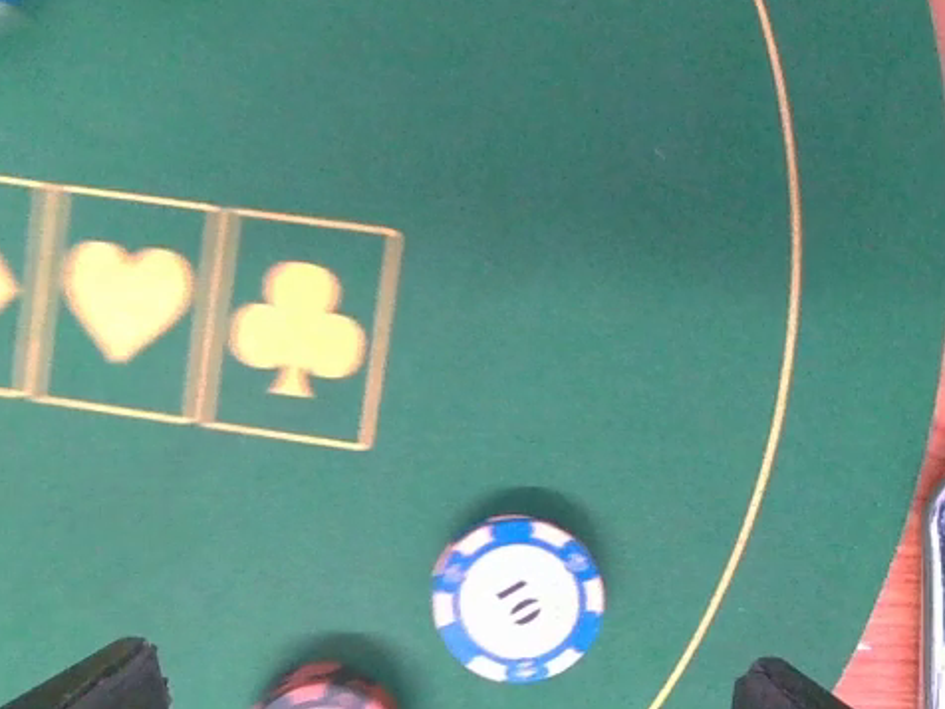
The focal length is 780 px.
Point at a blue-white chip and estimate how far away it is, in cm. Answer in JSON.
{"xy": [517, 586], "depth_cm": 18.7}
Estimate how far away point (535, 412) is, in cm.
19.4
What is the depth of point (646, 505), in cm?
19.4
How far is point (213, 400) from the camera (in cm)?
19.8
